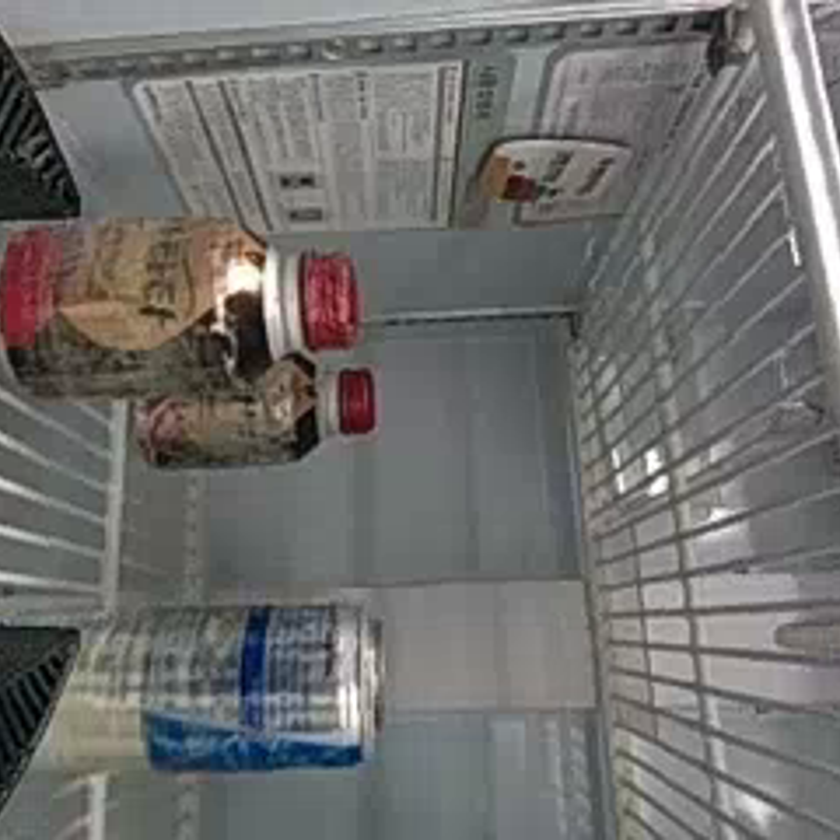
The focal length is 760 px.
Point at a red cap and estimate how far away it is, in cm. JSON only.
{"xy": [330, 285], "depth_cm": 26.8}
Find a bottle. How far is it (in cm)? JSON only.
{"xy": [148, 306], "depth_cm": 26.3}
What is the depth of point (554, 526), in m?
0.550
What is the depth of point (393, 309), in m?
0.543
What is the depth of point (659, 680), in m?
0.394
